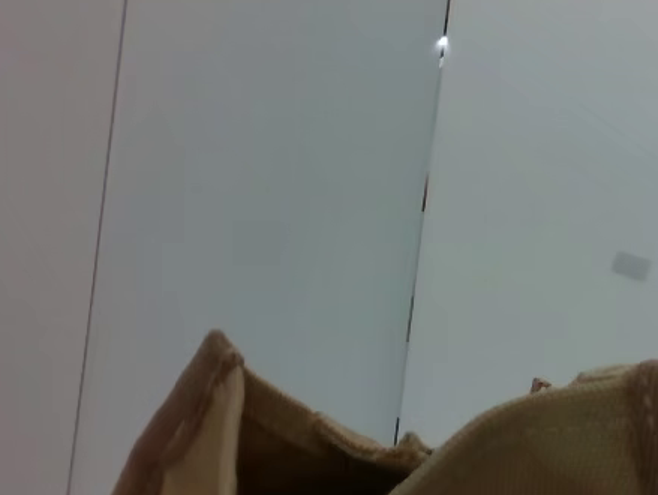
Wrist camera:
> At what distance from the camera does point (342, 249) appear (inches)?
28.6 in
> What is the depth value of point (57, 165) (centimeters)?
48.3 cm
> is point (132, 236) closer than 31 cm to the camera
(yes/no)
no
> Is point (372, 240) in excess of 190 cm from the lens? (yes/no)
no
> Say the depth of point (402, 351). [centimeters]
81.8 cm
